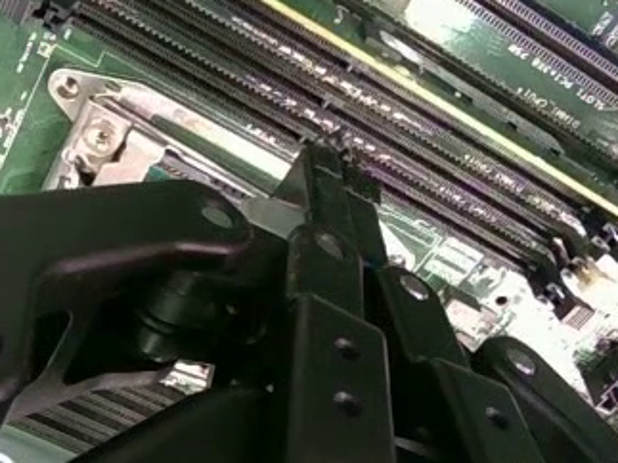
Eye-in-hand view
**Question:** Which has the larger distance to the camera, point (448, 391) or point (318, 232)?
**Answer:** point (318, 232)

**Question:** distance from point (152, 56) to point (29, 113) (cm)? A rough figure will do. Just the number.
**Answer:** 4

**Question:** How far is point (448, 391) away from point (117, 41) (cm)? A rough figure will do. Just the number.
**Answer:** 11

**Question:** Measure the straight-line distance from point (318, 232) to point (548, 437). Give it in cm. A rough figure will do. Just the number.
**Answer:** 5

**Question:** What distance separates point (98, 94) from the camera (cm)? A rough figure will do. Just the number.
**Answer:** 18

**Question:** Could you estimate how far point (152, 56) is from the camera (cm)? A rough figure will do. Just the number.
**Answer:** 17

